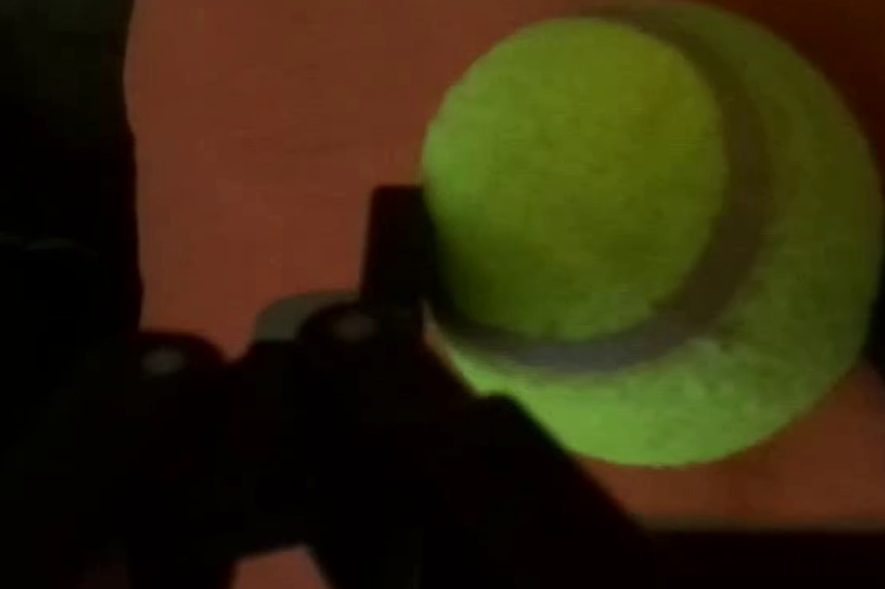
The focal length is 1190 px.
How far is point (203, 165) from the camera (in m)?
0.272
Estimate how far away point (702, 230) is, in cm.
14.0
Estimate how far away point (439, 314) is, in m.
0.155
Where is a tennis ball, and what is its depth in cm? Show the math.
Pixel: (651, 175)
Edges: (634, 1), (678, 463)
Span in pixels = sqrt((678 - 634)^2 + (463 - 1)^2) = 464 px
Actual span ≈ 6.0 cm
Distance from the camera = focal length * actual span / span in pixels = 1190 * 6.0 / 464 = 15.4 cm
